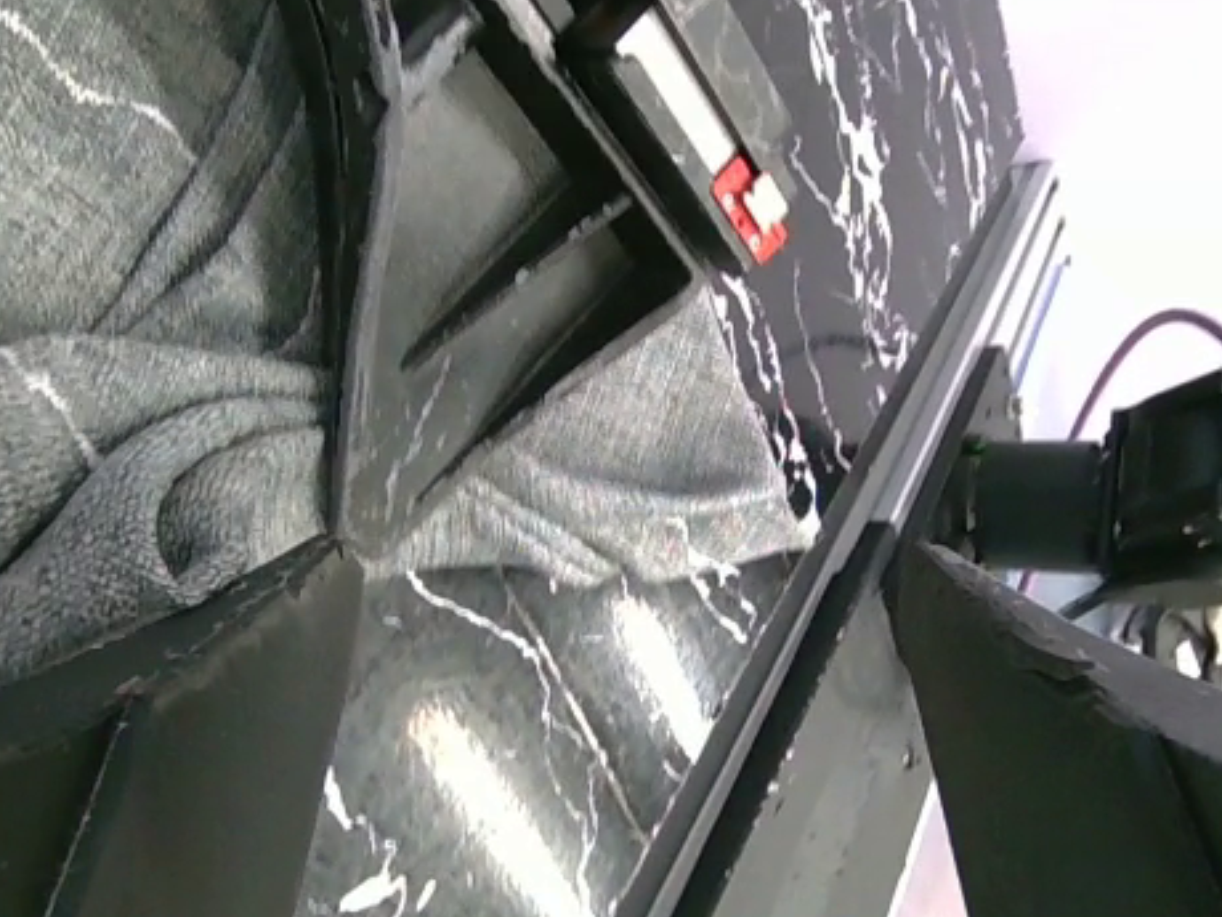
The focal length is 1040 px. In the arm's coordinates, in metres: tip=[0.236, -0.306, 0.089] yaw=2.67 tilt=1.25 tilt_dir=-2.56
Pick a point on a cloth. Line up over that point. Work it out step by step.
Cloth: at (65, 392)
Going straight down, the gripper lands at: (283, 558)
Gap right in the picture ≈ -0.049 m
Gap up in the picture ≈ 0.024 m
Picture right, in the arm's axes = (cos(yaw), sin(yaw)) = (cos(2.67), sin(2.67)) = (-0.891, 0.454)
Picture up, in the arm's axes = (-sin(yaw), cos(yaw)) = (-0.454, -0.891)
Move = gap right × picture right + gap up × picture up = -0.049 × (-0.891, 0.454) + 0.024 × (-0.454, -0.891) = (0.033, -0.044) m
Goal = tip + move = (0.236, -0.306) + (0.033, -0.044) = (0.269, -0.350) m
Distance to move = √(0.033² + (-0.044)²) = 0.055 m
Already lined up (within 0.02 m)? 0.055 ≥ 0.02, so no
